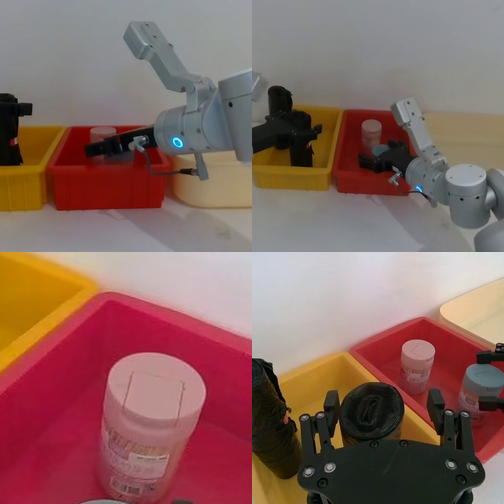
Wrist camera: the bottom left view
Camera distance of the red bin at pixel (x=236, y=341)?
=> About 29.9cm
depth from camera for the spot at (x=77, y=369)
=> About 30.8cm
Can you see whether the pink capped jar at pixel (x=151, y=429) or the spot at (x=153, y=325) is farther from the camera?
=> The spot at (x=153, y=325)
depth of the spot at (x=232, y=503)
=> About 28.4cm
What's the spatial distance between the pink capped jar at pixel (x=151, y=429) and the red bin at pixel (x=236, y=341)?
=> About 10.5cm
